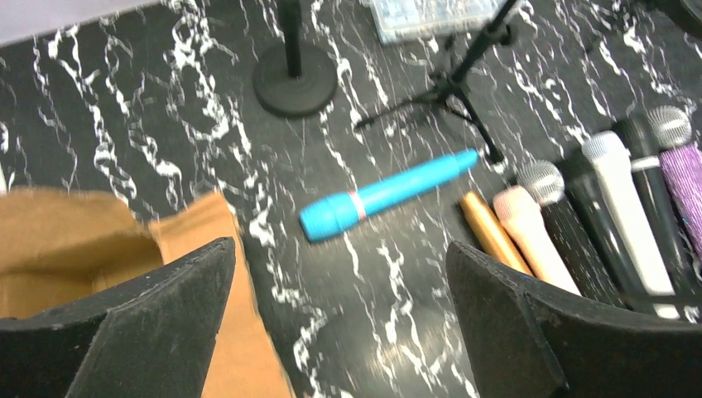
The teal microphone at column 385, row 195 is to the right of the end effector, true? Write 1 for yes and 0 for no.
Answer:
1
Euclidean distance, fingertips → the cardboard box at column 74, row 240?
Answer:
0.247 m
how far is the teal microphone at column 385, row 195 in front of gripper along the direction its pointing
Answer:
0.191 m
